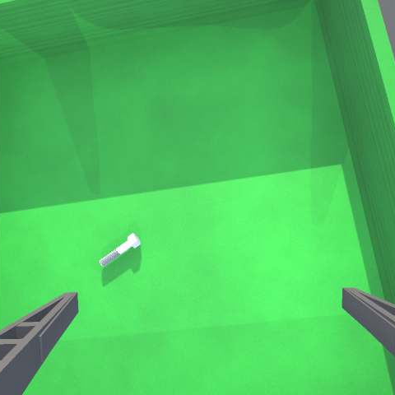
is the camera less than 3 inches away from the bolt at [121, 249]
no
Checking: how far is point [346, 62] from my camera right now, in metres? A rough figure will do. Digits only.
0.15
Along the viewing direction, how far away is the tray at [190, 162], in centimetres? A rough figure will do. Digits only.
17
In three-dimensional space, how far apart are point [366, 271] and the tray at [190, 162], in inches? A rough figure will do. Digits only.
4
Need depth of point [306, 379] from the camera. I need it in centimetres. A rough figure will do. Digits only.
14
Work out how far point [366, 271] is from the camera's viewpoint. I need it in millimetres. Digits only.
149
